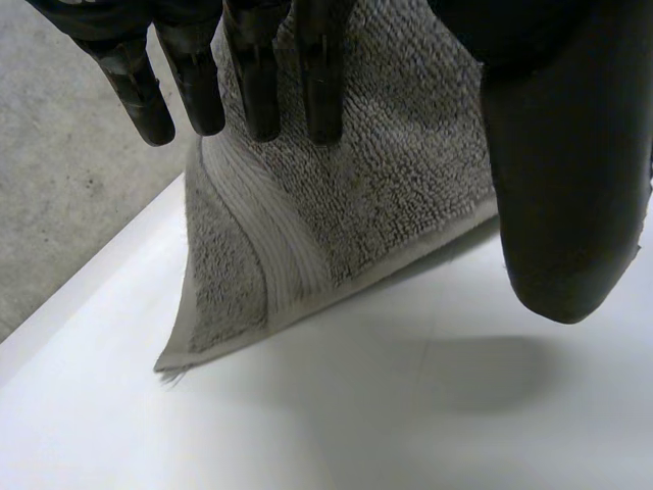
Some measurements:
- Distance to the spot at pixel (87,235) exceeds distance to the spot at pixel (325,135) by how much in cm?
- 40.8 cm.
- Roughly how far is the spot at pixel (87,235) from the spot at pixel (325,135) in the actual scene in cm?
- 53.0 cm.
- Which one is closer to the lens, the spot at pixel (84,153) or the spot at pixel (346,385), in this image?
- The spot at pixel (346,385).
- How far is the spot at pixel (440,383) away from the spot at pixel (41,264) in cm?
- 56.2 cm.
